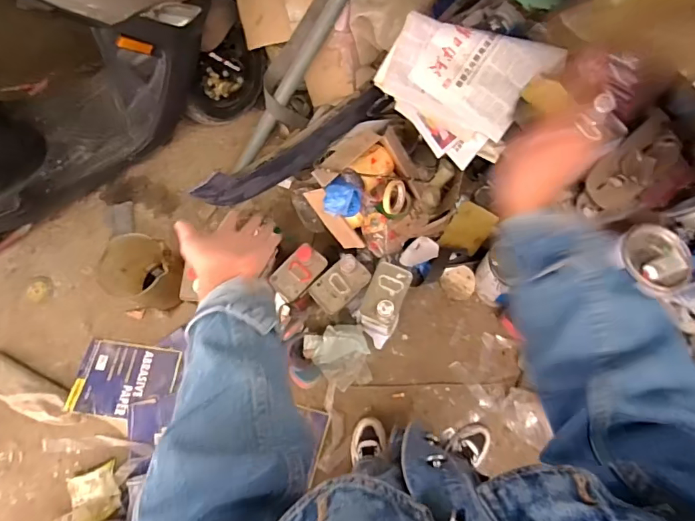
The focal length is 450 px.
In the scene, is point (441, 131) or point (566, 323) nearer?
point (566, 323)

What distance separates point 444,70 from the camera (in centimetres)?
104.3

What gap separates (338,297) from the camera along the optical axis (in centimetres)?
128.8

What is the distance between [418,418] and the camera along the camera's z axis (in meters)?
1.412

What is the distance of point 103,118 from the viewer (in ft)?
4.901

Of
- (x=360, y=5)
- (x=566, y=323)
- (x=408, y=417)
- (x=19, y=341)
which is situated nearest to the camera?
(x=566, y=323)

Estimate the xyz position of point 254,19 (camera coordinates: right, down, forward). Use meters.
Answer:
(-0.279, -0.730, 1.372)

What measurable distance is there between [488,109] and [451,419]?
92.2 centimetres

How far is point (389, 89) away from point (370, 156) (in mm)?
190

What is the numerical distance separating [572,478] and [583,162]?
0.915 metres

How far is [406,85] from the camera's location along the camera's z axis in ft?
3.433

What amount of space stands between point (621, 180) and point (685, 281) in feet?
0.840

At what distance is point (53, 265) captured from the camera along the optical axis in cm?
161.6

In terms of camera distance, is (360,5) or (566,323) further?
(360,5)

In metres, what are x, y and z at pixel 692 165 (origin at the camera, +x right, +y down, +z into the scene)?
(0.863, -0.238, 1.082)

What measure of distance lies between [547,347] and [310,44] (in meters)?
1.193

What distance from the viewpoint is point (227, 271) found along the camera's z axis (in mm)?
512

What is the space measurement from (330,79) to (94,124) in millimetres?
778

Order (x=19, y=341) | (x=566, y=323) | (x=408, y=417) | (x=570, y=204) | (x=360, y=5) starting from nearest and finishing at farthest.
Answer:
(x=566, y=323) < (x=570, y=204) < (x=360, y=5) < (x=408, y=417) < (x=19, y=341)

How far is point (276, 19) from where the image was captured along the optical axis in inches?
52.85

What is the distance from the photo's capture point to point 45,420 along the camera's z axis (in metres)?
1.449

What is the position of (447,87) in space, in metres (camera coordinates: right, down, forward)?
(0.240, -0.410, 1.054)
